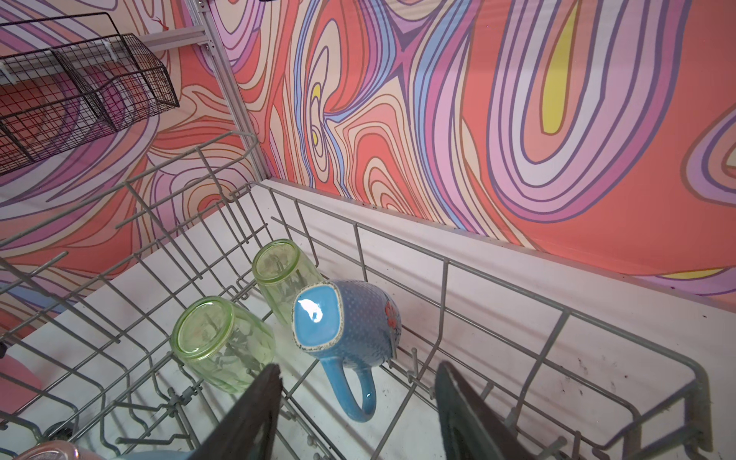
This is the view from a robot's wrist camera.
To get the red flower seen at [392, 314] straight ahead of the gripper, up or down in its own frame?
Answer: down
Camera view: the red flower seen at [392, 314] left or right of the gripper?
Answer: right
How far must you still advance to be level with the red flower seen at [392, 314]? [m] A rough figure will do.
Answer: 0.13 m
